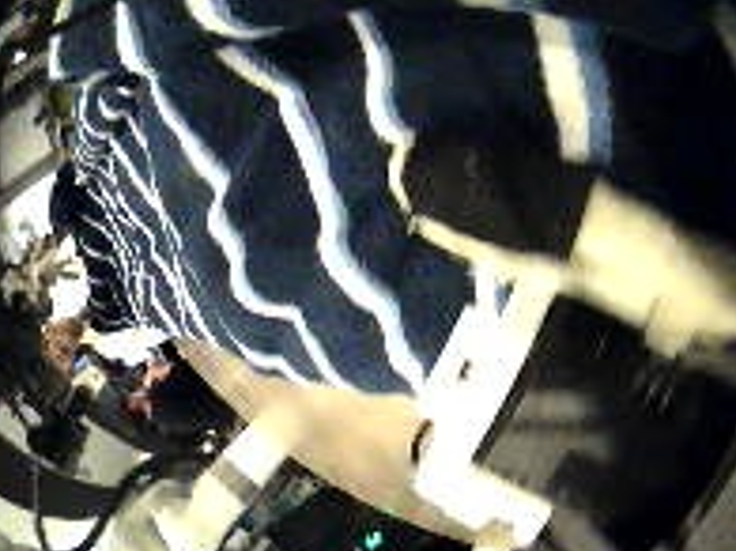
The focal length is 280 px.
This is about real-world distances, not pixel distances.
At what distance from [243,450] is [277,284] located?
0.49 m

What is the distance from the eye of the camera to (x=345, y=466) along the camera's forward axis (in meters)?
0.22

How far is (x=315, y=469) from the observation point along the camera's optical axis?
318 mm

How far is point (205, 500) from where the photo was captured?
14.35 inches

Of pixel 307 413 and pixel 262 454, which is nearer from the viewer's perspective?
pixel 307 413

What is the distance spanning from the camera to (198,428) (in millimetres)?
1350

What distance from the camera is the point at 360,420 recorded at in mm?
142

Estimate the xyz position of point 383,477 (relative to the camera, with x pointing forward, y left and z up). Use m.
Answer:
(0.180, -0.006, -0.150)

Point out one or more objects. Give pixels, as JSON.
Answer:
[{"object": "striped cloth", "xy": [284, 179]}]

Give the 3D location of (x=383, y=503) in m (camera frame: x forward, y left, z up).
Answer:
(0.236, -0.006, -0.234)

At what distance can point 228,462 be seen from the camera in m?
0.41

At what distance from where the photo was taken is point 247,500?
39.5 cm

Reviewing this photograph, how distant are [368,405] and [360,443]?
5.7 cm

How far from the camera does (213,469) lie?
1.310 feet

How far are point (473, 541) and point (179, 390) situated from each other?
1.74 meters

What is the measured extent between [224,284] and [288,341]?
0.03 metres
